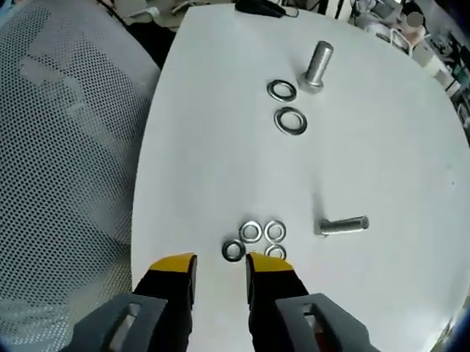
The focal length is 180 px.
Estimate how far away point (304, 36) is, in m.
0.223
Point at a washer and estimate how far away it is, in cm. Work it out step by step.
Pixel: (251, 223)
Endpoints: (239, 234), (261, 230)
Apparent size = √((261 - 239)² + (234 - 230)²) = 22 px
Physical size ≈ 1.8 cm
Depth = focal length × physical size / apparent size = 180 × 1.8 / 22 = 14.7 cm
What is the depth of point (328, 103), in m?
0.172
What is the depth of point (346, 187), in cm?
14.0
